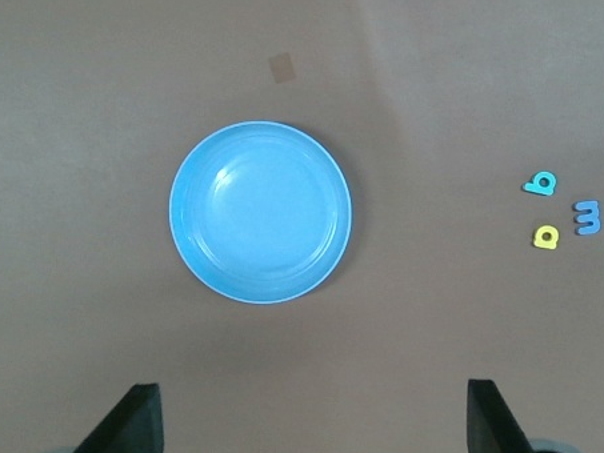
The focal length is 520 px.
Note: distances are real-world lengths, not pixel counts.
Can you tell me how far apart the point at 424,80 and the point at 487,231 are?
0.588 feet

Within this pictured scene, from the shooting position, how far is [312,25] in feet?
1.795

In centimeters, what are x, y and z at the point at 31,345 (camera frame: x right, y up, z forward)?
(-31.7, -14.0, 64.6)

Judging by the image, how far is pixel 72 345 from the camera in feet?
2.099

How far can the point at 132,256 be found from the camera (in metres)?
0.613

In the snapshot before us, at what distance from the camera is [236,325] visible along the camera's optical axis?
0.610 metres

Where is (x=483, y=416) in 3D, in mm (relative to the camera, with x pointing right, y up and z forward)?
(46, -48, 129)

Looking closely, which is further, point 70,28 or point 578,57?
point 70,28

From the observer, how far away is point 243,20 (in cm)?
55.6

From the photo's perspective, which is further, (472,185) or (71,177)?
(71,177)

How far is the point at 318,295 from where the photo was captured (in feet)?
1.945

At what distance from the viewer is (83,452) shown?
0.124 metres

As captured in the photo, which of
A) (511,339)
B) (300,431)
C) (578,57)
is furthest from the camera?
(300,431)

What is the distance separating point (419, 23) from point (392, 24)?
29mm

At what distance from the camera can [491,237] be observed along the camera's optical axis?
0.558m

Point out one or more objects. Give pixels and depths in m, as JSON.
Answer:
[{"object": "blue plate", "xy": [260, 212], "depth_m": 0.581}]

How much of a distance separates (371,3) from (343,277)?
302mm

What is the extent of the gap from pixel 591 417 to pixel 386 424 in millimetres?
236
